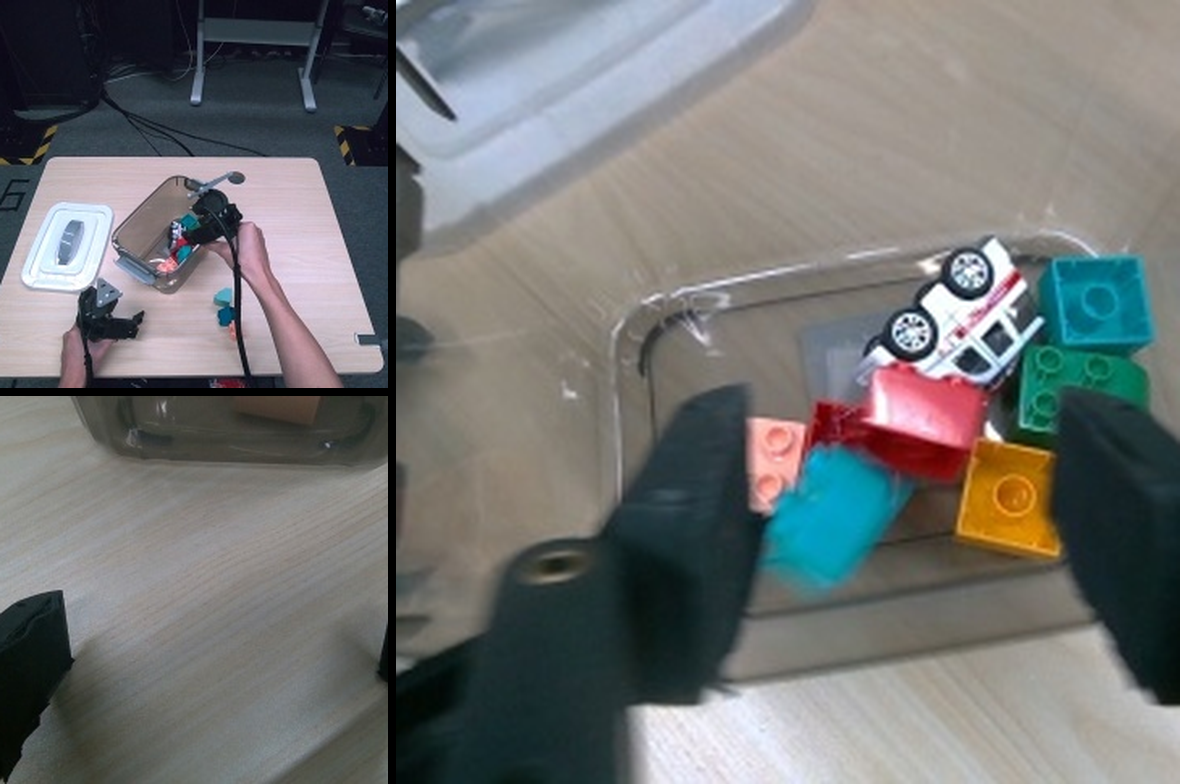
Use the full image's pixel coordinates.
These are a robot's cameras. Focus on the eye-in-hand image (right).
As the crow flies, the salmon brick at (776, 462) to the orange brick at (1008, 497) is 75 millimeters.
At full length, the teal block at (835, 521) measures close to 45 millimeters.
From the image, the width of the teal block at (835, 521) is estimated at 31 millimeters.
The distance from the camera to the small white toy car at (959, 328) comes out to 225 millimeters.
